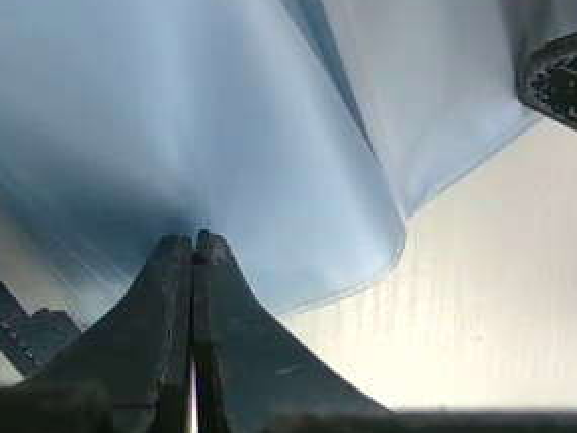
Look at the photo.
The point at column 63, row 170 and the point at column 302, row 152: which is further from the camera?

the point at column 302, row 152

What is the distance between the camera and the point at column 239, row 114?

5.5 inches

From the camera, how far is the point at column 347, row 231?

6.6 inches

Please tell me the depth of the point at column 31, row 409 as seen from the camera.

1.3 inches

depth of the point at column 513, row 33

6.8 inches

